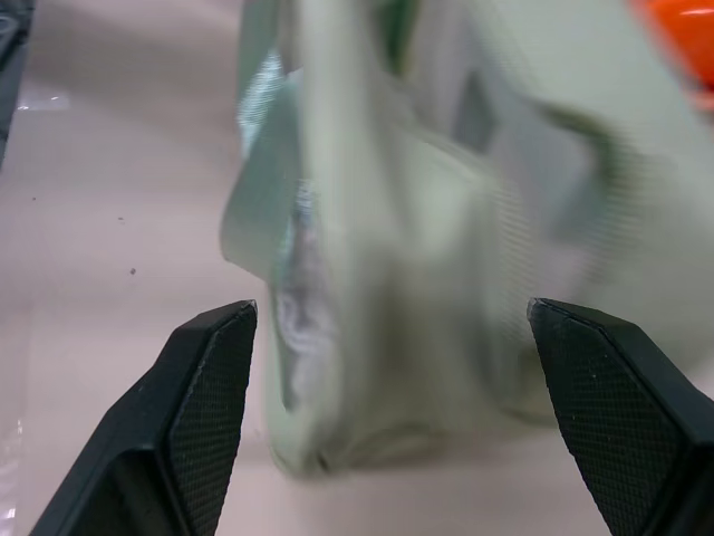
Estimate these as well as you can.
distance camera to the spot at (630,479) (metres): 0.067
the spot at (472,209) distance from lens (metres): 0.098
depth reading for the spot at (55,22) (metres): 0.298
camera range to the spot at (643,418) (metres): 0.065
the spot at (158,495) compared to the spot at (26,300), nearer: spot at (158,495)
distance camera to the spot at (32,324) (metres): 0.201
the spot at (55,22) ↔ the spot at (158,495) distance (metres): 0.357
distance from the spot at (643,418) to the spot at (32,324) (metres): 0.235
